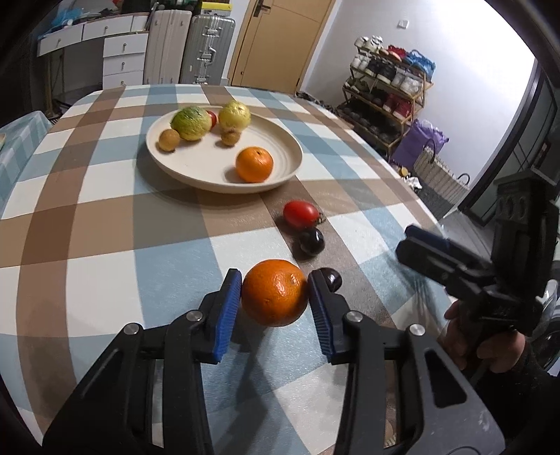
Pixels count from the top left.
- which one is more distant the orange at (275, 292) or the checked tablecloth at (105, 217)
Tell me briefly.
- The checked tablecloth is deeper.
- Estimate the real-world distance between the spot at pixel (316, 193) and the spot at pixel (331, 297). (in centimeters) Tell me briefly.
- About 19.0 cm, straight-line.
- depth from camera for the spot at pixel (354, 107)
(in centimeters) Tell me briefly.
- It's about 164.2 cm away.
- From where this photo was taken, how far away is the spot at pixel (194, 247), in centimeters? Tell me briefly.
- Depth: 16.6 cm.
